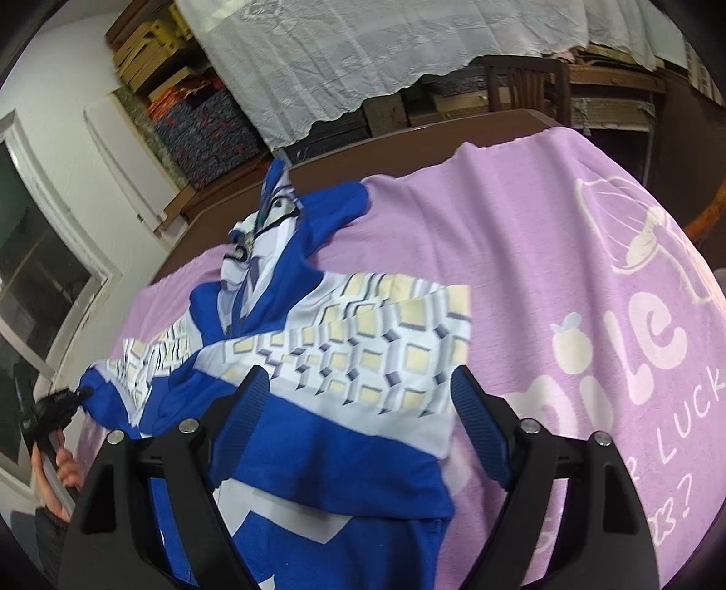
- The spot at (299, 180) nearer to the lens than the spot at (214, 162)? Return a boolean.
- true
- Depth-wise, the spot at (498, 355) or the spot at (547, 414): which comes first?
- the spot at (547, 414)
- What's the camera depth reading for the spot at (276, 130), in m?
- 0.923 m
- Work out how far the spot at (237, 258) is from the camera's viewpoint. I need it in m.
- 0.307 m
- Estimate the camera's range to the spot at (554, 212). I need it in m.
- 0.205 m
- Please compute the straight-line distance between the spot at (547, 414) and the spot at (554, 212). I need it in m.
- 0.186 m
